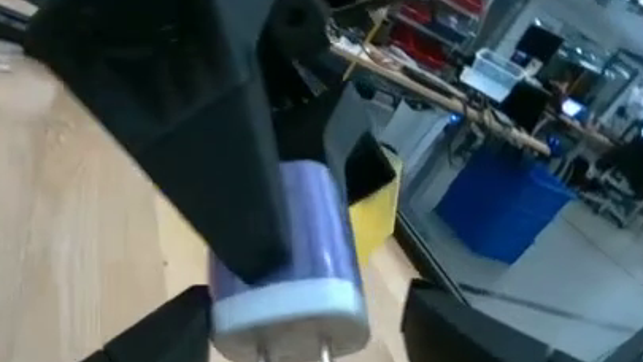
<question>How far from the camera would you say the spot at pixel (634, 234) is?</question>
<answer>Roughly 18 ft.</answer>
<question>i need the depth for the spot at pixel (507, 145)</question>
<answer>The spot at pixel (507, 145) sits about 11 ft away.</answer>
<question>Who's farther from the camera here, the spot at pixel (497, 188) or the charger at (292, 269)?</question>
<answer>It would be the spot at pixel (497, 188).</answer>
